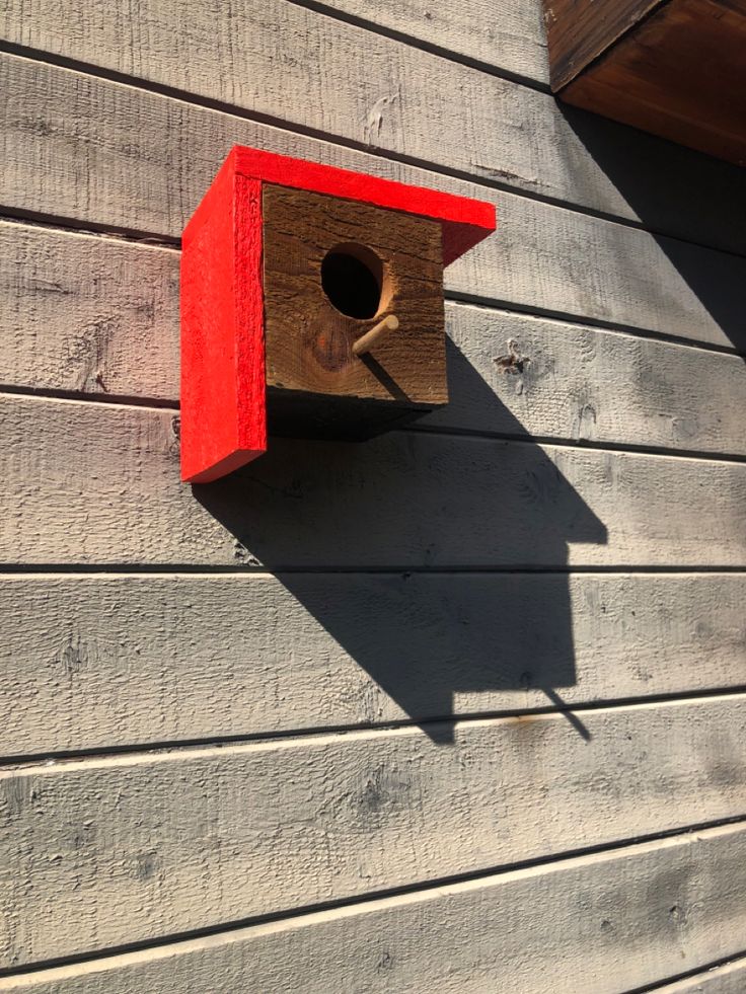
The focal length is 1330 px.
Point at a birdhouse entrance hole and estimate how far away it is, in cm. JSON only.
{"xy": [353, 280], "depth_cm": 89.2}
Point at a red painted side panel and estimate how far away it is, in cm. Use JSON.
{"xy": [221, 333], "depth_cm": 82.3}
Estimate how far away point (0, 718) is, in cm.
82.0
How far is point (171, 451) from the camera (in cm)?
89.9
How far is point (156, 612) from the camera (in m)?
0.876
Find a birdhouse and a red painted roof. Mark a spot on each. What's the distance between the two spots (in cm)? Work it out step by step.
Birdhouse: at (312, 307), depth ≈ 82.4 cm
Red painted roof: at (370, 190), depth ≈ 86.5 cm
Offset across the image ≈ 8.9 cm
Depth offset = 86.5 − 82.4 = 4.1 cm
Straight-line distance = √(offset across the image² + depth offset²) = √(8.9² + 4.1²) = 9.8 cm
